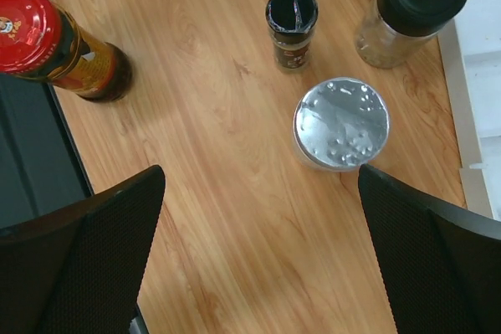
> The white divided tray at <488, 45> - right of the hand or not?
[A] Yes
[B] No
[A] Yes
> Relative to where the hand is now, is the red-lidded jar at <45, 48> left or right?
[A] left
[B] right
[A] left
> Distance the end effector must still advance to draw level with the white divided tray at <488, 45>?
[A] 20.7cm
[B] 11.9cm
[A] 20.7cm
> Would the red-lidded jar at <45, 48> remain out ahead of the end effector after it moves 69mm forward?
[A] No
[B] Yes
[B] Yes
